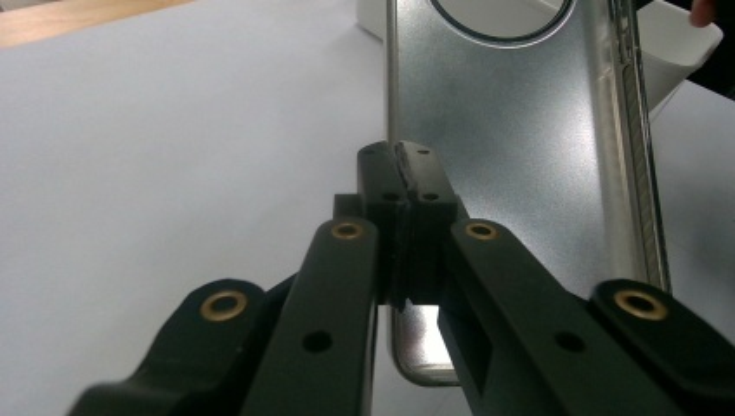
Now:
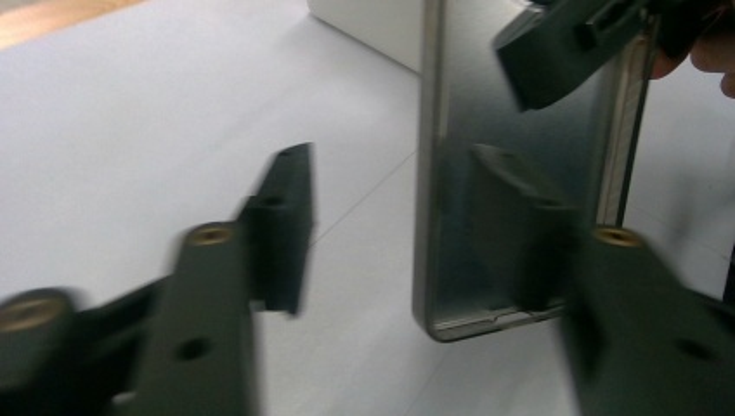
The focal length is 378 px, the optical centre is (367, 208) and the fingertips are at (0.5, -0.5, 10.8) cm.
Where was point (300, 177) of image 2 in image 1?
[399, 154]
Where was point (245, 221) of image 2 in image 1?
[367, 194]
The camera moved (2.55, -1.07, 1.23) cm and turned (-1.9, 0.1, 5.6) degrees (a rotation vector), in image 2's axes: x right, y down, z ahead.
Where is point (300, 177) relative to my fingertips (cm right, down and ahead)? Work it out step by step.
Match in image 1: (399, 154)
Lens distortion: small
Without the rotation = (399, 154) rotated by (1.9, -0.1, -5.6) degrees = (392, 138)
Shift in x = 392 − 300 = 92 px
Pixels from centre = 392 − 367 = 25 px
Depth = (focal length × move right − pixels from centre × move ahead) ÷ shift = (378 × 2.55 − 25 × 1.23) ÷ 92 = (963.9 − 30.75) ÷ 92 = 933.15 ÷ 92 = 10.1 cm
Right of the camera = (x − centre x) × depth ÷ focal length = (300 − 367) × 10.1 ÷ 378 = -1.8 cm
Down from the camera = (y − centre y) × depth ÷ focal length = (177 − 208) × 10.1 ÷ 378 = -0.8 cm
From the fingertips = (right, down, depth) − fingertips = (-1.8, -0.8, 10.1) − (0.5, -0.5, 10.8) = (-2.3, -0.3, -0.7) cm
If I closed now, would that point be between the fingertips? maybe
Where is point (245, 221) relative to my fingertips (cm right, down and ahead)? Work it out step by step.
Match in image 1: (367, 194)
Lens distortion: small
Without the rotation = (367, 194) rotated by (1.9, -0.1, -5.6) degrees = (364, 182)
Shift in x = 364 − 245 = 119 px
Pixels from centre = 364 − 367 = -3 px
Depth = (focal length × move right − pixels from centre × move ahead) ÷ shift = (378 × 2.55 − (-3) × 1.23) ÷ 119 = (963.9 − (-3.69)) ÷ 119 = 967.59 ÷ 119 = 8.1 cm
Right of the camera = (x − centre x) × depth ÷ focal length = (245 − 367) × 8.1 ÷ 378 = -2.6 cm
Down from the camera = (y − centre y) × depth ÷ focal length = (221 − 208) × 8.1 ÷ 378 = 0.3 cm
From the fingertips = (right, down, depth) − fingertips = (-2.6, 0.3, 8.1) − (0.5, -0.5, 10.8) = (-3.1, 0.8, -2.7) cm
If I closed now, would that point be between the fingertips? maybe
